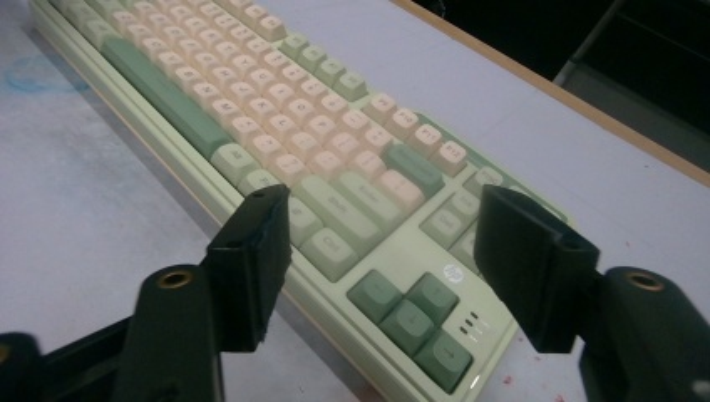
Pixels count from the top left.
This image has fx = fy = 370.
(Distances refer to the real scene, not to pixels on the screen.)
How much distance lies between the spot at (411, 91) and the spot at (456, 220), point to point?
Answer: Roughly 18.1 centimeters
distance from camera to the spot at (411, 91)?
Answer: Roughly 33.6 centimeters
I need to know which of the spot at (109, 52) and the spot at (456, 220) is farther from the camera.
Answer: The spot at (109, 52)
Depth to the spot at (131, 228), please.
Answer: Roughly 17.9 centimeters
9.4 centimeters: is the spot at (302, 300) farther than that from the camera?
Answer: Yes
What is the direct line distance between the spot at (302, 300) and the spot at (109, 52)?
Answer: Roughly 19.7 centimeters
